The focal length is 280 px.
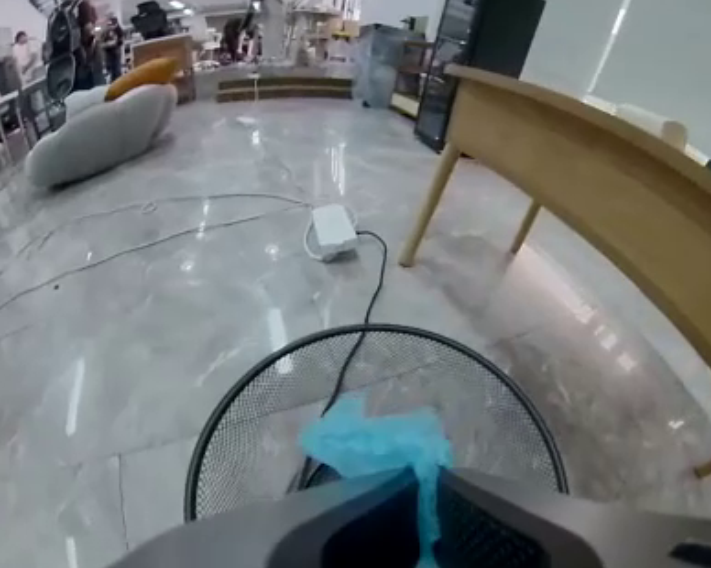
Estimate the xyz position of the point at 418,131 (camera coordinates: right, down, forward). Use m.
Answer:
(0.363, -0.994, 1.681)

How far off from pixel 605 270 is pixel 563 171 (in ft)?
2.92

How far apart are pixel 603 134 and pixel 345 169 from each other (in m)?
1.07

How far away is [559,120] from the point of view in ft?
0.77

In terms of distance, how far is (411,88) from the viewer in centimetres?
235.4

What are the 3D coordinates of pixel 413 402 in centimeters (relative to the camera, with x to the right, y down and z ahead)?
(9.0, 19.4, 41.8)

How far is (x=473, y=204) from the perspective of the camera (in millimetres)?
1026

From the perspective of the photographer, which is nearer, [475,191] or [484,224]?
[484,224]

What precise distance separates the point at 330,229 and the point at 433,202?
25.1cm

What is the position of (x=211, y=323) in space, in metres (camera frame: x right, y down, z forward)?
(-0.285, 0.069, 0.535)

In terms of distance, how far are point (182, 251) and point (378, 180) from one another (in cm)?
74.0

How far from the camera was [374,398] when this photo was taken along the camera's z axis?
16.73 inches

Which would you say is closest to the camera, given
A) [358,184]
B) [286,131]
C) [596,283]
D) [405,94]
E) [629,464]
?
[629,464]

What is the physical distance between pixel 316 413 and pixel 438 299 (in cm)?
36.2

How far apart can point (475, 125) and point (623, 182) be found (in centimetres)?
24.4

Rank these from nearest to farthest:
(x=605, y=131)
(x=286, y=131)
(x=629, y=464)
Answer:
(x=605, y=131)
(x=629, y=464)
(x=286, y=131)

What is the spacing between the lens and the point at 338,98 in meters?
2.85

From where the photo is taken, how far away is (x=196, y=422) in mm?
387

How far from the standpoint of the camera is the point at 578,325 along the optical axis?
1.848 ft

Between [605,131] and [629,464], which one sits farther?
[629,464]

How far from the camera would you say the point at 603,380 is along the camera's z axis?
0.43 meters

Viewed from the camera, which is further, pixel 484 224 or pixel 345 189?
pixel 345 189

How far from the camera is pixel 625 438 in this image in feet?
1.07
